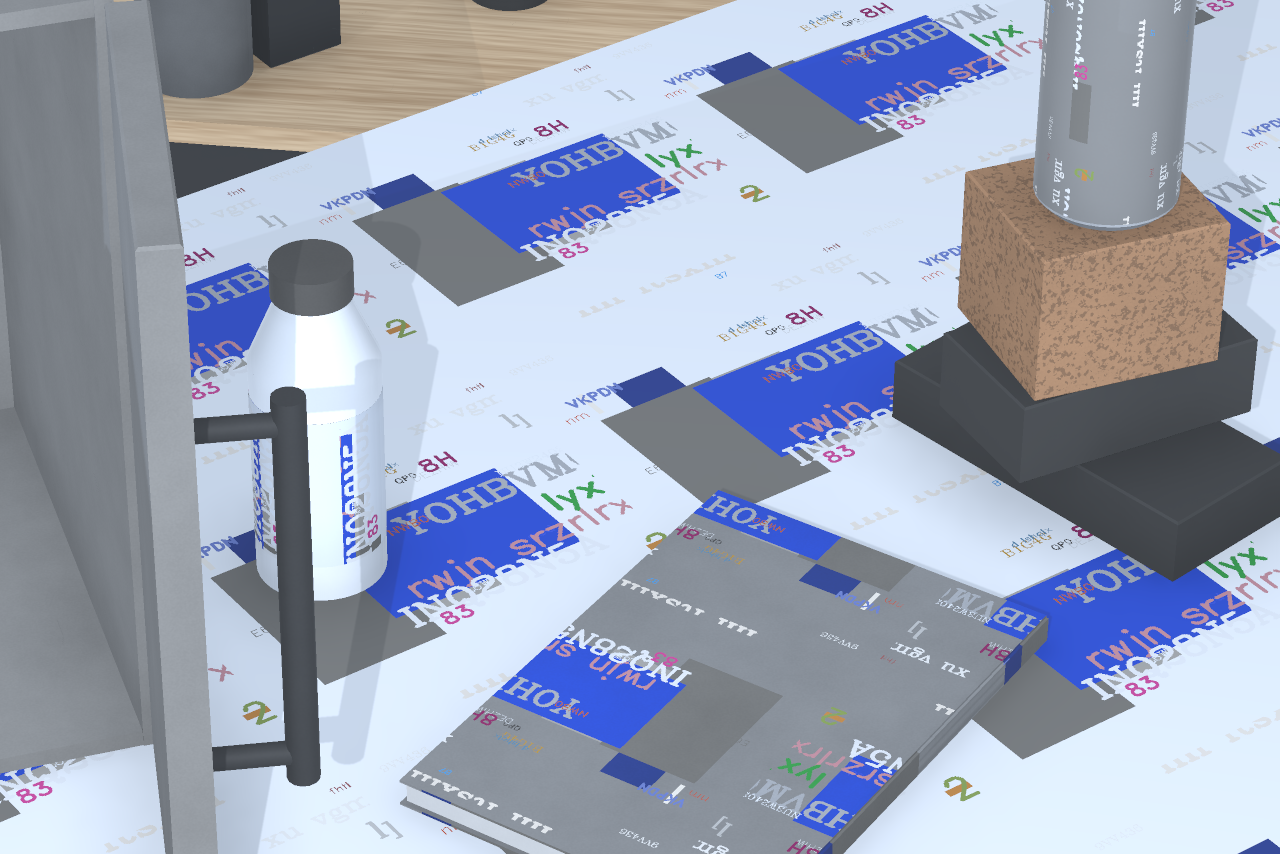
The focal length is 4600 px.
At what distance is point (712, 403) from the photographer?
178.1cm

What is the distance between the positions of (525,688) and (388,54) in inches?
49.14

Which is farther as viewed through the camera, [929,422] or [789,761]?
[929,422]

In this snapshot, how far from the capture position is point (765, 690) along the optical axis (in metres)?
1.616

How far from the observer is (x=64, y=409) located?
164.3 cm

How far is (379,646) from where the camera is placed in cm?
165.2

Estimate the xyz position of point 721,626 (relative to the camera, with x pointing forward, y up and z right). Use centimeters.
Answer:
(164.6, -7.1, 2.9)

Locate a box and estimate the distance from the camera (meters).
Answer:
[1088,286], 1.655 meters

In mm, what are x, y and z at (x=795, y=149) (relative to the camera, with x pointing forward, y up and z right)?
(1936, 117, 65)

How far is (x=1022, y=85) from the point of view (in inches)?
77.99

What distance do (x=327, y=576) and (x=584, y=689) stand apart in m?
0.114

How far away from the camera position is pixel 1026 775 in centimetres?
159.6

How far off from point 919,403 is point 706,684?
190 millimetres

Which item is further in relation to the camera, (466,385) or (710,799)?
(466,385)

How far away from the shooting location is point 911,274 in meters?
1.857

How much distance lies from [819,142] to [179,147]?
1.300 m

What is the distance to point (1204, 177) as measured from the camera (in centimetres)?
192.0

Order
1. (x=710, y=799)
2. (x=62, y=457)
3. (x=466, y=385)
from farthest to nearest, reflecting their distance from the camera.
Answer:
1. (x=466, y=385)
2. (x=62, y=457)
3. (x=710, y=799)
